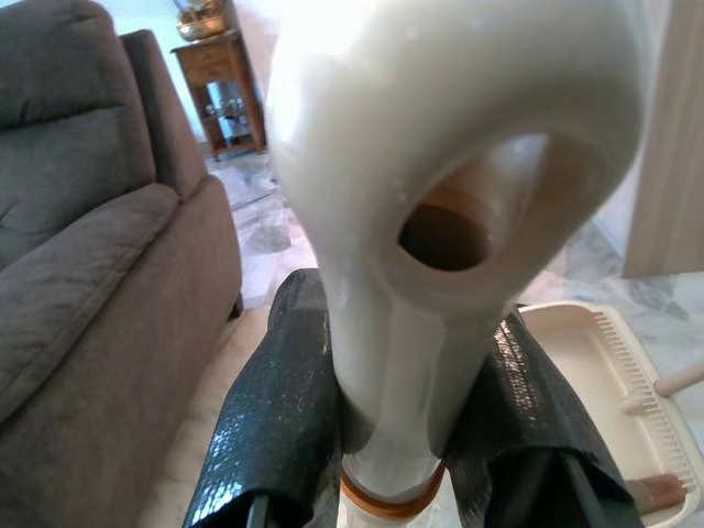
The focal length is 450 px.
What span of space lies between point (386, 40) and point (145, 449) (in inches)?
39.49

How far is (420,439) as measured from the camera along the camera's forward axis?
0.068 metres

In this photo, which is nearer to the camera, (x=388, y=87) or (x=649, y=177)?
(x=388, y=87)

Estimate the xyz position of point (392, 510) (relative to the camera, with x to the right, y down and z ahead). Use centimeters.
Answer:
(0.8, 5.0, 8.9)

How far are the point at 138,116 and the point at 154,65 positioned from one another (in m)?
0.158

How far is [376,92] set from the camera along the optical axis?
4.9 cm

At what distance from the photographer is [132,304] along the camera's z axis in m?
0.872

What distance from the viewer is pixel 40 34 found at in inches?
35.38

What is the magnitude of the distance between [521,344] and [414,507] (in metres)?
0.044

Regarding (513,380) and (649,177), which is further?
(649,177)

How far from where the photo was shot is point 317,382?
6.1 centimetres

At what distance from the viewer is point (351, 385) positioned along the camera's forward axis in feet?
0.205

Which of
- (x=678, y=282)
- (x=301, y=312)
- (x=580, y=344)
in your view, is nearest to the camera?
(x=301, y=312)

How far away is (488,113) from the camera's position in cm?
4.9

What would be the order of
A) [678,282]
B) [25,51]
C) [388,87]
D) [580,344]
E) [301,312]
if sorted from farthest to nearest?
[678,282] > [25,51] > [580,344] > [301,312] > [388,87]

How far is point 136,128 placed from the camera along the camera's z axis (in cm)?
99.4

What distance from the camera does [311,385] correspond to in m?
0.060

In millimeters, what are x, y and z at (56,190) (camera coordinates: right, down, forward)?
(-638, -150, 963)

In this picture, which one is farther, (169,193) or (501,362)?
(169,193)

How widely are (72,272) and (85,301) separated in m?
0.067

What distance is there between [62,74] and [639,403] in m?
1.172

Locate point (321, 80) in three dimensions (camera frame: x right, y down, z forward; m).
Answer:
(-0.004, -0.021, 0.051)

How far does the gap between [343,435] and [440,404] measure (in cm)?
1.9
